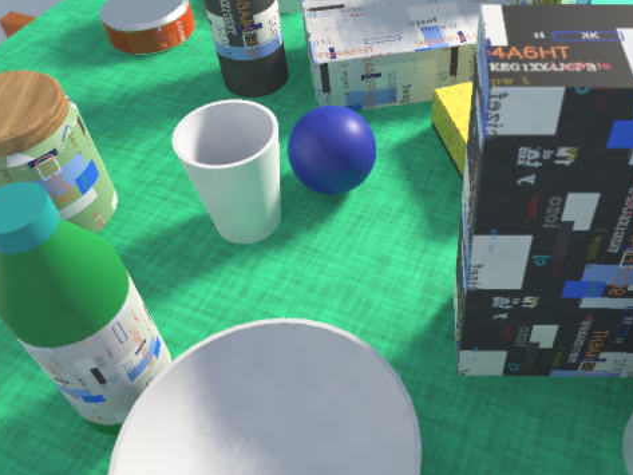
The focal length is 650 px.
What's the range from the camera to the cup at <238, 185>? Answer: 426 mm.
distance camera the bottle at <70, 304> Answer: 309 mm.
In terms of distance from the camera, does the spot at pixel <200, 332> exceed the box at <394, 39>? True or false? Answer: False.
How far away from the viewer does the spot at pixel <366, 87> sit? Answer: 549 mm.
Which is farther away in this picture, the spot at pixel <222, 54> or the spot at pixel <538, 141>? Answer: The spot at pixel <222, 54>.
